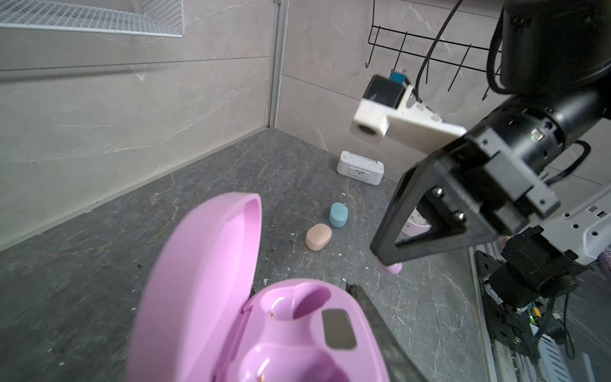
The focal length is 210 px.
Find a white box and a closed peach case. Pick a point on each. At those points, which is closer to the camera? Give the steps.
White box: pixel (360, 171), depth: about 65.0 cm
Closed peach case: pixel (318, 236), depth: about 42.8 cm
Depths: 42.8 < 65.0
Closer to the camera: closed peach case
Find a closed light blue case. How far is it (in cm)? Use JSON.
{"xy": [339, 214], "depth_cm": 49.0}
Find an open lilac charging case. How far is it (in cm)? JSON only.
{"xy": [264, 314], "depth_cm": 6.9}
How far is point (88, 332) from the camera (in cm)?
26.7
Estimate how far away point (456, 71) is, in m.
0.571
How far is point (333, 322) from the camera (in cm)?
6.3
